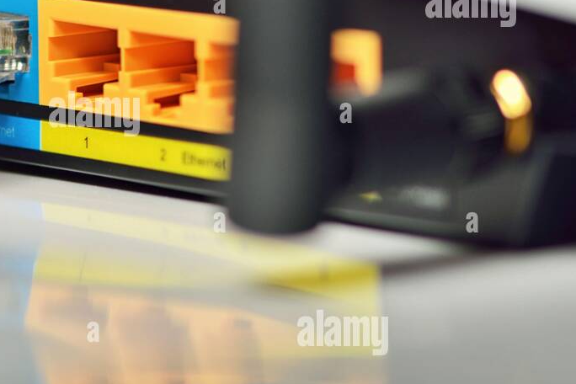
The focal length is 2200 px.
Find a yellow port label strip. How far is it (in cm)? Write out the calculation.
Position in the image: (137, 152)
Edges: (40, 134), (229, 165)
Apparent size = sqrt((229 - 40)^2 + (165 - 134)^2) = 192 px
Physical size ≈ 2.4 cm
Distance = focal length * physical size / apparent size = 2200 * 2.4 / 192 = 27.5 cm
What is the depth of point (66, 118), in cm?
28.4
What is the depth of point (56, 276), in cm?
24.4
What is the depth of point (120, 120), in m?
0.28
